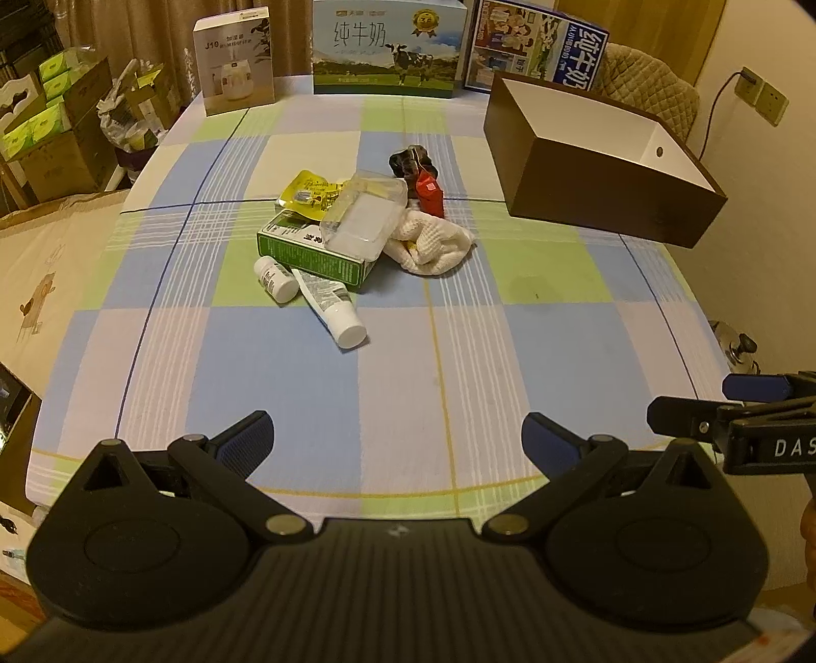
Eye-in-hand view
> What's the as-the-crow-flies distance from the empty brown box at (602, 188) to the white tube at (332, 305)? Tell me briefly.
approx 361 millimeters
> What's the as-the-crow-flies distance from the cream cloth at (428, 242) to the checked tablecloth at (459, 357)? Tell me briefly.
approx 114 millimeters
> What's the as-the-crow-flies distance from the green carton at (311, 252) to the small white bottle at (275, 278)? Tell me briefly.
approx 42 millimeters
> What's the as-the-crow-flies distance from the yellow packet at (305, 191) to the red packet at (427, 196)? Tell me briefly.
approx 137 millimeters
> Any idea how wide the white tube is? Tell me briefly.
It measures about 36 millimeters.
